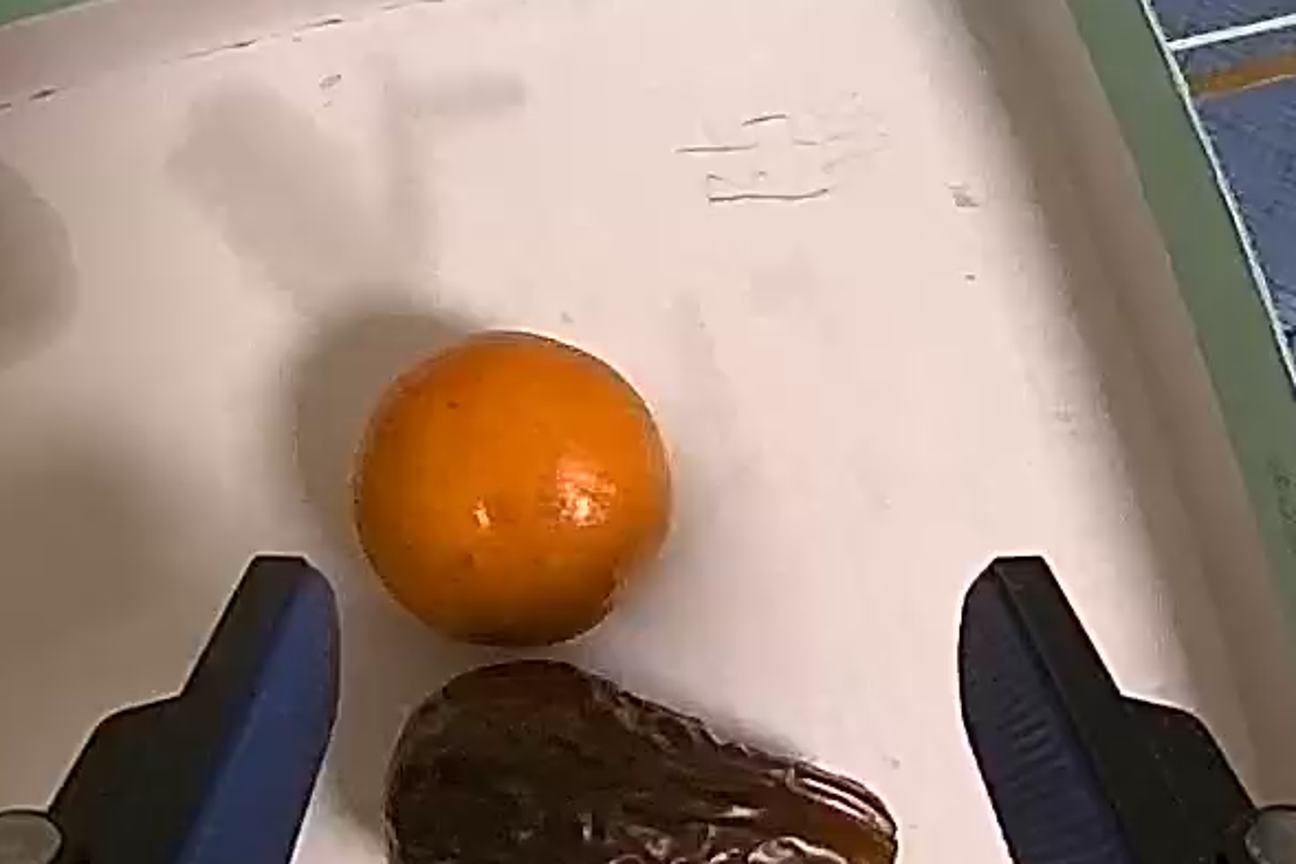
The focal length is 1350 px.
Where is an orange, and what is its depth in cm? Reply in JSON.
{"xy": [515, 484], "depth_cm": 13.9}
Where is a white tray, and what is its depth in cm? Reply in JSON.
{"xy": [1176, 139], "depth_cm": 15.8}
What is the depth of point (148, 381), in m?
0.172
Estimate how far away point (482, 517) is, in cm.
13.9
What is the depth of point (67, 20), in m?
0.177
